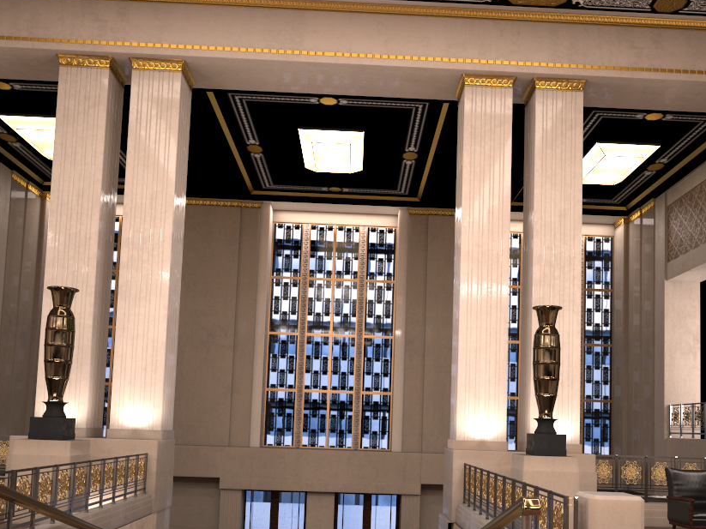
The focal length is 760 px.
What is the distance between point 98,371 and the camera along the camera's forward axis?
10775 mm

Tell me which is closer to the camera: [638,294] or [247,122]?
[247,122]

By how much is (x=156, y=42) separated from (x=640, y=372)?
38.7ft

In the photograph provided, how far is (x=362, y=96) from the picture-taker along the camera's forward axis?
12197 millimetres

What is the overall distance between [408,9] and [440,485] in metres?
10.3

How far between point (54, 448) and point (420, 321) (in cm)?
1008

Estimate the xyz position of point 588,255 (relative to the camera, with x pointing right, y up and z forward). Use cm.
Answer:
(572, 21, 1831)

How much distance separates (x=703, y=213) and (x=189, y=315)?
10972 millimetres

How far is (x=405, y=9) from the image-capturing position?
11.3 metres

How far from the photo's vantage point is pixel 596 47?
1124cm

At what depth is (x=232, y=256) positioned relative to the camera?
57.8 ft

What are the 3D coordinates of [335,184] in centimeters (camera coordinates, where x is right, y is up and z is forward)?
(-37, 172, 1697)

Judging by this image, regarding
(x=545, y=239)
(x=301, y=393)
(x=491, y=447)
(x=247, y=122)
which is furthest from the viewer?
(x=301, y=393)

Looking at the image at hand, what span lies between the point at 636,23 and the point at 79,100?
805 cm

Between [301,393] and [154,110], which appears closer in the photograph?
[154,110]

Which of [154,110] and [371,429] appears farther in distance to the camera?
[371,429]

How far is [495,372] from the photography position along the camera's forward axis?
34.2 feet

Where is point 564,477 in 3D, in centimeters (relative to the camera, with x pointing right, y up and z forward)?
(249, -248, 856)

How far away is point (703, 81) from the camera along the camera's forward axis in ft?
36.6

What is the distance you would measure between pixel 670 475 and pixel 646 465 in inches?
43.7

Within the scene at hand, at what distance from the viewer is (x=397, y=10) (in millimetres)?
11335

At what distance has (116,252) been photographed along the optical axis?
1832cm

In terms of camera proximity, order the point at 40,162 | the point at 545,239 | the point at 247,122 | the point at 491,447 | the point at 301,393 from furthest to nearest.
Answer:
the point at 301,393, the point at 40,162, the point at 247,122, the point at 545,239, the point at 491,447
